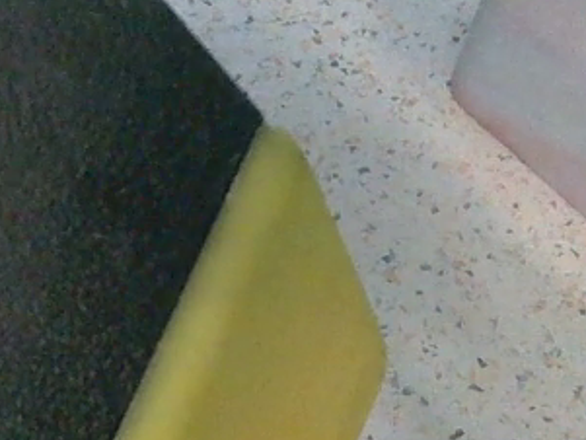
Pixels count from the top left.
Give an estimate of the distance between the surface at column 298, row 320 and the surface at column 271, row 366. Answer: Close to 0.5 cm.
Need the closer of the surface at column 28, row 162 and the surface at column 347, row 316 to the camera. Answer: That's the surface at column 28, row 162.
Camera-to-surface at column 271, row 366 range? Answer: About 6.6 cm.
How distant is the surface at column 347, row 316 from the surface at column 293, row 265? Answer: That's roughly 1.5 cm.
